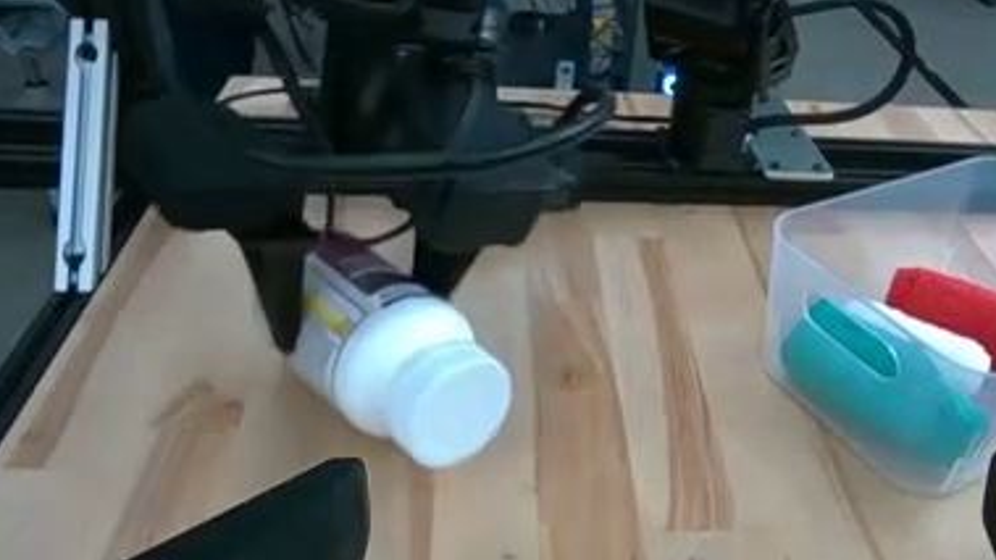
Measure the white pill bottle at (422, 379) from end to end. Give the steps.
True size ≈ 9.5 cm
Edges: (305, 298), (497, 431)
Size in the image = √((497 - 305)² + (431 - 298)²) = 234 px
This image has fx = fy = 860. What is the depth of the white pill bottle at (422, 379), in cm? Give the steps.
Depth = focal length × true size / size in the image = 860 × 9.5 / 234 = 34.9 cm
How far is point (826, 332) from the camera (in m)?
0.405
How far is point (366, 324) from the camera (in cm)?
32.9
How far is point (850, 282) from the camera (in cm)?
53.0
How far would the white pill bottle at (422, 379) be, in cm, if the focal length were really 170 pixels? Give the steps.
Depth = focal length × true size / size in the image = 170 × 9.5 / 234 = 6.9 cm
